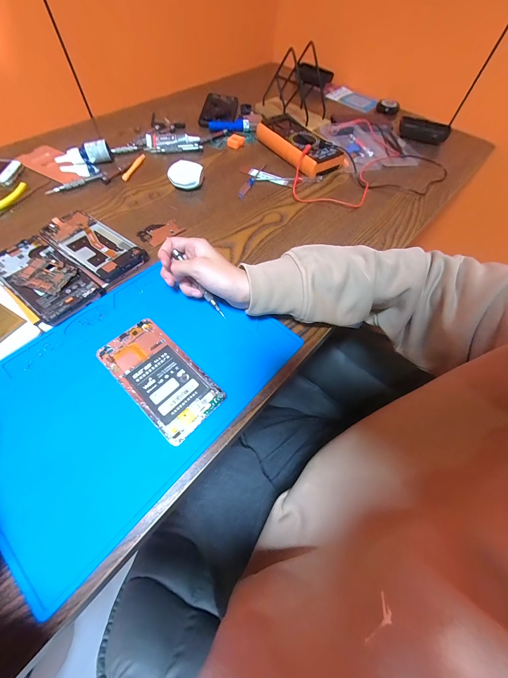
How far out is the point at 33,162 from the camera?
48.0cm

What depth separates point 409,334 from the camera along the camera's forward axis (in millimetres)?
349

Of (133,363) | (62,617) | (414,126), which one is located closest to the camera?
(62,617)

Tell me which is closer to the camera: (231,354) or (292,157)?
(231,354)

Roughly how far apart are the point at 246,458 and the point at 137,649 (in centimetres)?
27.6

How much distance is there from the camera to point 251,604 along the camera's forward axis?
205 millimetres

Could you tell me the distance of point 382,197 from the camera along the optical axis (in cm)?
47.9

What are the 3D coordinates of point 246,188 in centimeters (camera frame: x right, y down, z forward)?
(-1.4, -27.1, 46.1)

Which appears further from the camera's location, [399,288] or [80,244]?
[80,244]

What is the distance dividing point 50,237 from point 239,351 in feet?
1.03

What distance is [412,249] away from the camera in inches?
13.21

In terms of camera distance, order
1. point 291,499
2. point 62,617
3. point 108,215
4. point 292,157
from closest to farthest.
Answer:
point 62,617 < point 291,499 < point 108,215 < point 292,157

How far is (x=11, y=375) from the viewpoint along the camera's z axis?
0.899 ft

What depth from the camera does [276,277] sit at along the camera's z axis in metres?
0.29

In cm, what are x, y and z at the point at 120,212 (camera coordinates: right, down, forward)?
(-22.0, -20.8, 42.2)

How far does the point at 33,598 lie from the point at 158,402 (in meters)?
0.16

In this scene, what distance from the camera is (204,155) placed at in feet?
1.74

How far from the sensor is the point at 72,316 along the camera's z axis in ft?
1.02

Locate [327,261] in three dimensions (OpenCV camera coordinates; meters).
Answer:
(0.088, -0.093, 0.306)

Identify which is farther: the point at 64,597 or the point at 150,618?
the point at 150,618

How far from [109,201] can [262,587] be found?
0.56 m

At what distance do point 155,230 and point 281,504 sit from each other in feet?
1.48

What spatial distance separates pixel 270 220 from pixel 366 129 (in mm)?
372
